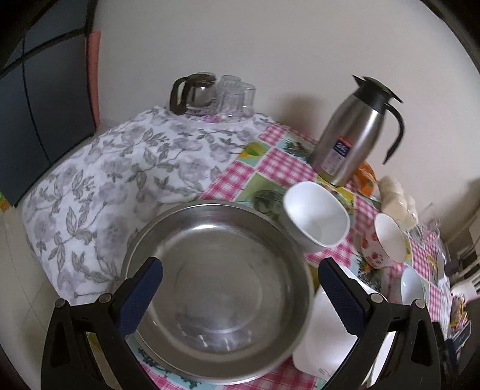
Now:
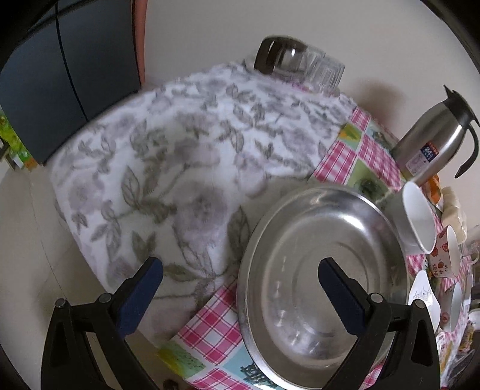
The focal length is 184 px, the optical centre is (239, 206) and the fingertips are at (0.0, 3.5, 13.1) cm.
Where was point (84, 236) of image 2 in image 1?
[44, 257]
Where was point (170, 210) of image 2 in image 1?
[93, 235]
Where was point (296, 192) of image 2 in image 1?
[166, 215]
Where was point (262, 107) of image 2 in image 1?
[168, 146]
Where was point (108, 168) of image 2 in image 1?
[58, 209]
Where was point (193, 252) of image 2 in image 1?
[105, 263]
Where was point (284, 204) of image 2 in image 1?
[153, 225]
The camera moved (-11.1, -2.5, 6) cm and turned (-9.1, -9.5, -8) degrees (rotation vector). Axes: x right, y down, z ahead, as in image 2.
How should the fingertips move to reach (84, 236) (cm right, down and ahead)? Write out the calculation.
Match in image 1: (44, 257)
Lens distortion: too large to triangulate
Depth: about 15.4 cm
Right of the camera: about -17.9 cm
Down from the camera: about 3.5 cm
From the fingertips = (right, down, depth) - fingertips = (-17.9, 3.5, 15.4) - (0.0, 3.5, 13.1) = (-17.9, 0.0, 2.3) cm
Between the fingers? no
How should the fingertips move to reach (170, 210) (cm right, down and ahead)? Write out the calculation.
Match in image 1: (93, 235)
Lens distortion: too large to triangulate
Depth: about 18.6 cm
Right of the camera: about -7.3 cm
Down from the camera: about 0.4 cm
From the fingertips = (right, down, depth) - fingertips = (-7.3, 0.4, 18.6) - (0.0, 3.5, 13.1) = (-7.3, -3.1, 5.5) cm
Between the fingers? no
